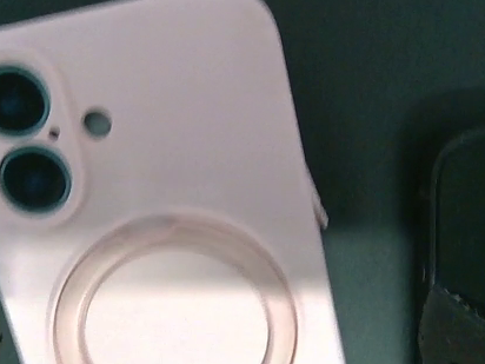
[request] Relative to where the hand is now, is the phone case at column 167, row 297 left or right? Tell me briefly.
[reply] Left, no doubt.
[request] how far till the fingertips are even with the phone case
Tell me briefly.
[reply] Estimated 11 mm.
